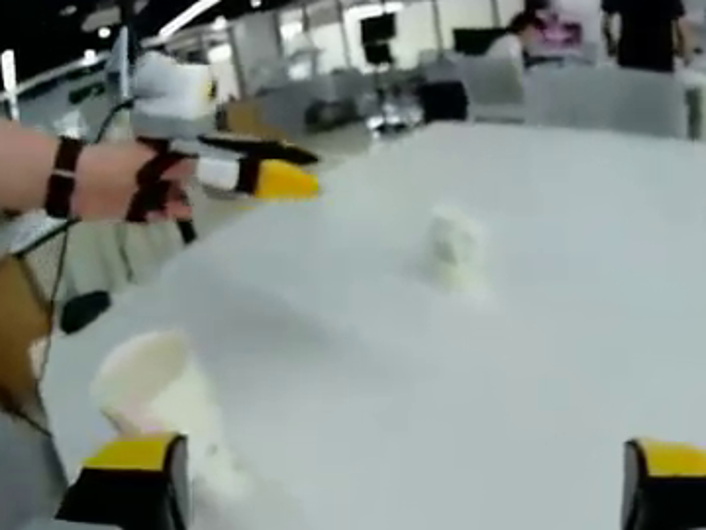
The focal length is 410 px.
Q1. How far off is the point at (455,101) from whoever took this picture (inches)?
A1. It's 168.0 inches away.

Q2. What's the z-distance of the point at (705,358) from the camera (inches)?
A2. Roughly 9.8 inches.

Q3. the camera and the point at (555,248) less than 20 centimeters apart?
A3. No.

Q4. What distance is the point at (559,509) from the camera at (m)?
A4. 0.197 meters or so.

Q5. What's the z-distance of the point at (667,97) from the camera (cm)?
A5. 76.2 centimeters.

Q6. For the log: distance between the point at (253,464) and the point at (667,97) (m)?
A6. approx 1.133 meters

